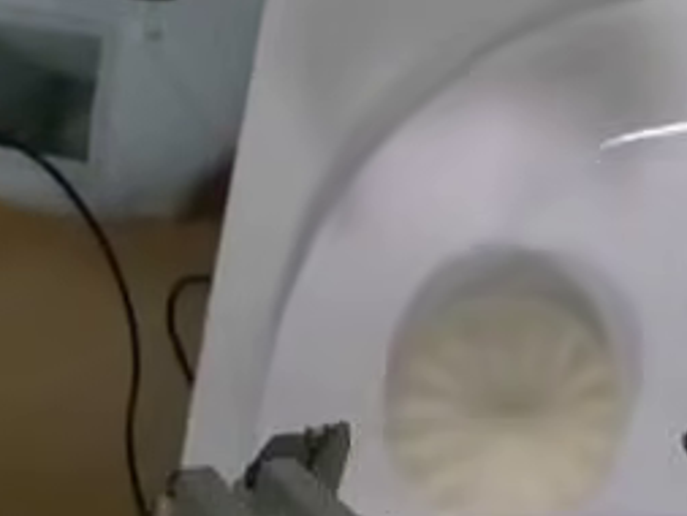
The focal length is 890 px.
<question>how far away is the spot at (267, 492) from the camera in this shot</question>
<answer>0.176 meters</answer>
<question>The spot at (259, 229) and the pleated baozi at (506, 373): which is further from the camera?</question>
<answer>the spot at (259, 229)</answer>
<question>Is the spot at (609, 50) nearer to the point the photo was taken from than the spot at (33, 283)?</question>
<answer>yes</answer>
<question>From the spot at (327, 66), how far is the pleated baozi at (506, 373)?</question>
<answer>0.140 meters</answer>
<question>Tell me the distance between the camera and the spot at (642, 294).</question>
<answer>0.311 meters</answer>
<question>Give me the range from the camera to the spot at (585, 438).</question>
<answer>0.275 meters</answer>
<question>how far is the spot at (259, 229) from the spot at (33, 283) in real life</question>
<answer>0.951 meters</answer>
